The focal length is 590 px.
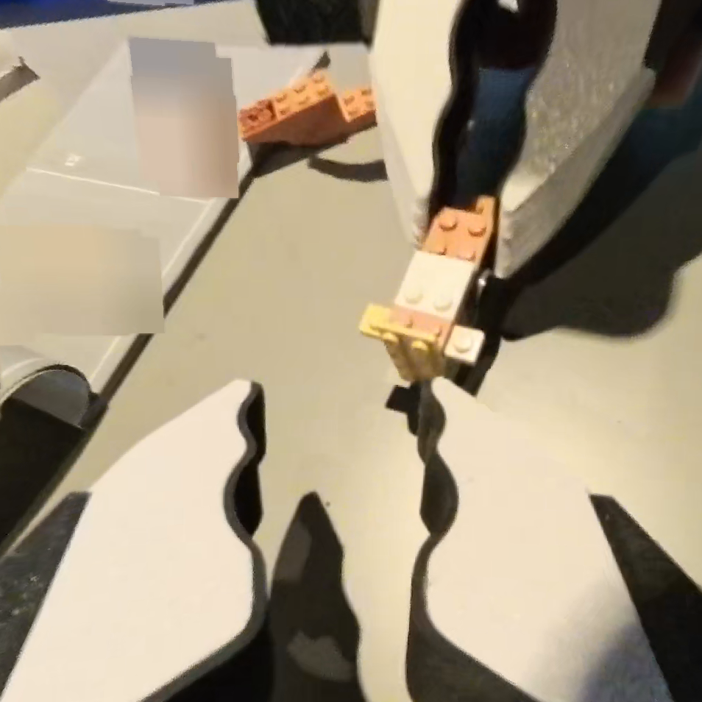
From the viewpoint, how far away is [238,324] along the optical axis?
21.7cm

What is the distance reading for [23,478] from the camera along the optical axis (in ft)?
0.665

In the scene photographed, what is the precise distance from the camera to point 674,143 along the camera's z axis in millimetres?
209

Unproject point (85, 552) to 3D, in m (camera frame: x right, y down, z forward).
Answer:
(-0.037, 0.028, 0.078)

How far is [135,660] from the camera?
6.2 cm

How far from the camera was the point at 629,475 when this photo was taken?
152 mm

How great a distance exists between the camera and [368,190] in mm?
237

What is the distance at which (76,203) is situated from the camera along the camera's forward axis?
27.6 cm

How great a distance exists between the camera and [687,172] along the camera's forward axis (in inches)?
7.93

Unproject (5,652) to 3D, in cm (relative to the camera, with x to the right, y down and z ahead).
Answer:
(-4.0, 3.5, 6.3)

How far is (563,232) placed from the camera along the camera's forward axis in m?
0.201
